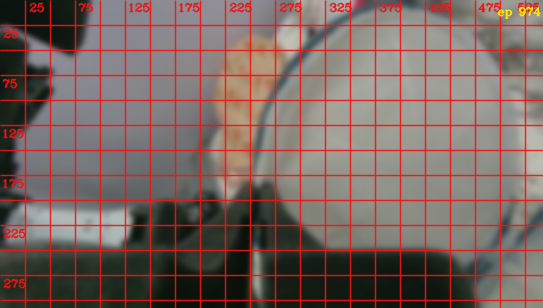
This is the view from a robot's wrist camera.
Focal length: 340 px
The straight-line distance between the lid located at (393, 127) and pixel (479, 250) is 8.5 cm.
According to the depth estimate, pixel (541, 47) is 27.2 cm from the camera.
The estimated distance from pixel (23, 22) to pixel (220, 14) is 45.3 cm.
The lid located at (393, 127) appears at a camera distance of 15.0 cm.
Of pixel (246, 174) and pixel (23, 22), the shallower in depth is pixel (23, 22).
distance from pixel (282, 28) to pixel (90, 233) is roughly 48.5 cm
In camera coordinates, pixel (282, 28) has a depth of 65.3 cm.
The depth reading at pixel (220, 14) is 65.3 cm.
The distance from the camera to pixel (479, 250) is 17.4 cm.
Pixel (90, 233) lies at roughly 49.5 cm from the camera.
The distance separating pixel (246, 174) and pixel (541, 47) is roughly 39.2 cm.
